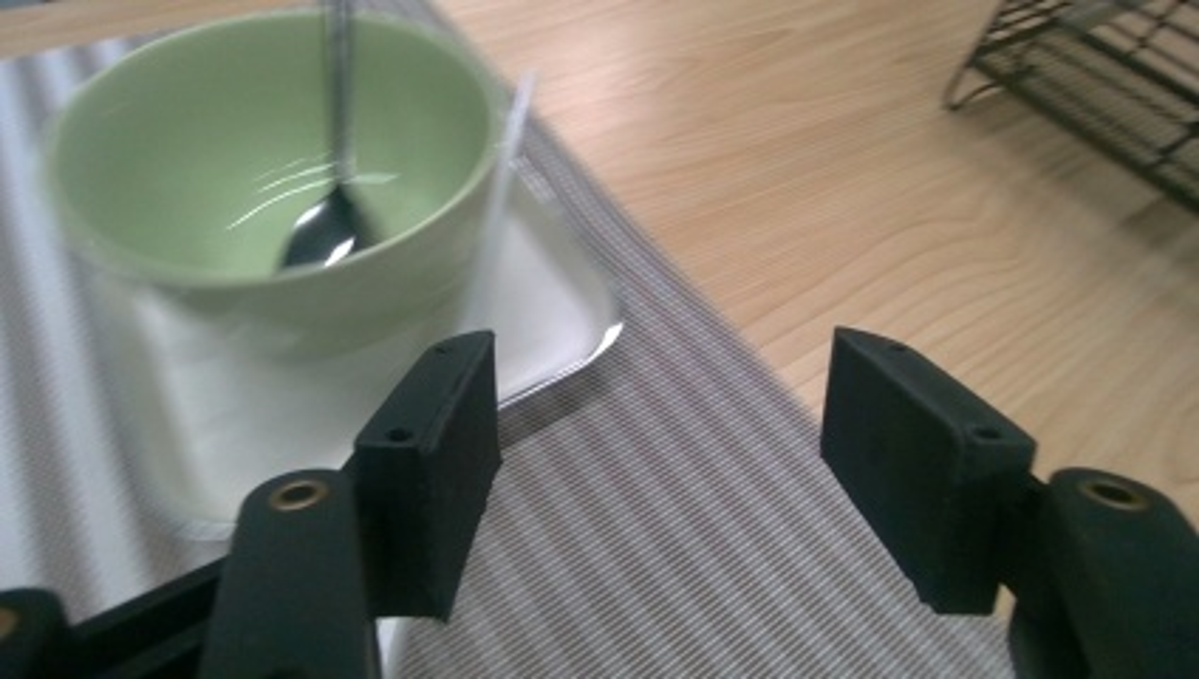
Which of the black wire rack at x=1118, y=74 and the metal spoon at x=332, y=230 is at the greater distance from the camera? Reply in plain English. The black wire rack is deeper.
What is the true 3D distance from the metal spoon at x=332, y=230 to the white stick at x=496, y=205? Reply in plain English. ~7.3 cm
